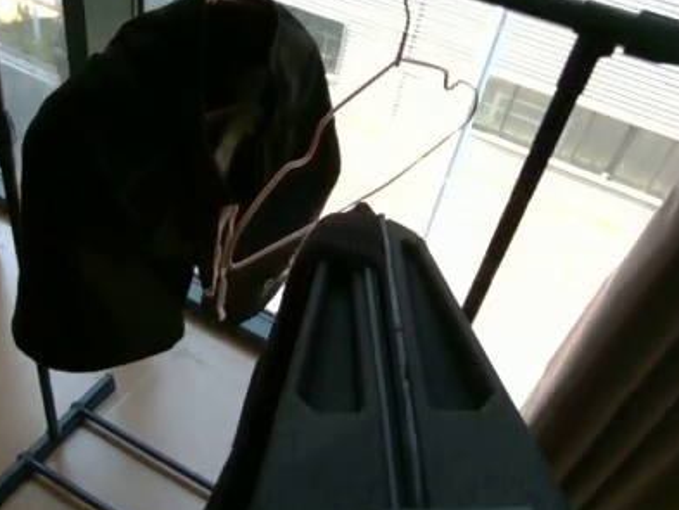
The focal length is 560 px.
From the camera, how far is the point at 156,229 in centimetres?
62.5

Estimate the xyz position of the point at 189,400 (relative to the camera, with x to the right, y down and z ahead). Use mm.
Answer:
(-399, 386, 1479)

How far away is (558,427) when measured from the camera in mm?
1034

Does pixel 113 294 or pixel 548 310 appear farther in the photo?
pixel 548 310

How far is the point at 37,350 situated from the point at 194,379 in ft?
2.892

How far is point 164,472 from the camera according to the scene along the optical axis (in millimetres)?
1318

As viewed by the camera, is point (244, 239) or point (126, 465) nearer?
point (244, 239)

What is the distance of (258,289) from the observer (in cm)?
85.6

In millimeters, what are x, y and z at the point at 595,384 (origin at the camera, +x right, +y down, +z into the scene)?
(436, 221, 954)

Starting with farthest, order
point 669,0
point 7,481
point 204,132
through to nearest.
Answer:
point 7,481 > point 669,0 > point 204,132

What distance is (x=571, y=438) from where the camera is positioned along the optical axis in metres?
1.023

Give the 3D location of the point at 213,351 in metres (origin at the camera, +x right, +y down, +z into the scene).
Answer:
(-0.363, 0.279, 1.609)

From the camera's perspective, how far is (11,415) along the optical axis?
1368mm

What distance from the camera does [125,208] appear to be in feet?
1.899

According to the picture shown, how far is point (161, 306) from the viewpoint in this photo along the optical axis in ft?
2.392

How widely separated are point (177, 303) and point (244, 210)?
0.174 metres

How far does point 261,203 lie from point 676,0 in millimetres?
719

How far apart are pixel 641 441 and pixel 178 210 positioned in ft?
2.794

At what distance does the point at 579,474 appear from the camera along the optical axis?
105.0 centimetres

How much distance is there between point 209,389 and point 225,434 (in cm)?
14.6

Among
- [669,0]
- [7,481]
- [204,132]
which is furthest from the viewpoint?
[7,481]

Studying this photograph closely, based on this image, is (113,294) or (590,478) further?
(590,478)
